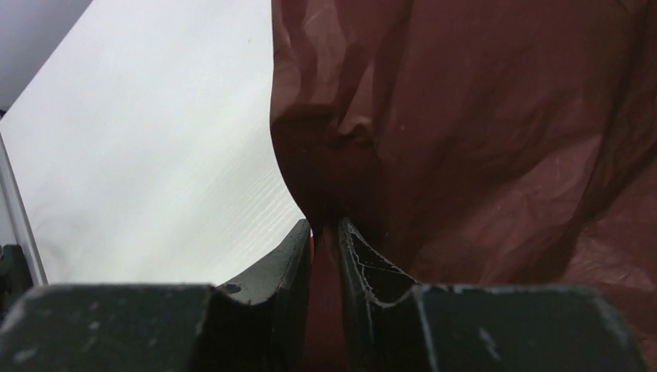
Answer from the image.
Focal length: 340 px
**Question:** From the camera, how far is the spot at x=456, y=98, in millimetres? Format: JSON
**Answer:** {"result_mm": 181}

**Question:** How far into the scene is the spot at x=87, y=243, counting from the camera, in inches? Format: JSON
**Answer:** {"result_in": 11.7}

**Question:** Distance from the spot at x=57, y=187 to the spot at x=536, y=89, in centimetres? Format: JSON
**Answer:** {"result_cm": 41.6}

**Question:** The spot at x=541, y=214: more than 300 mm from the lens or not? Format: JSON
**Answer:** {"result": false}

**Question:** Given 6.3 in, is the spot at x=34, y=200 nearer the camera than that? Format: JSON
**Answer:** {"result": false}

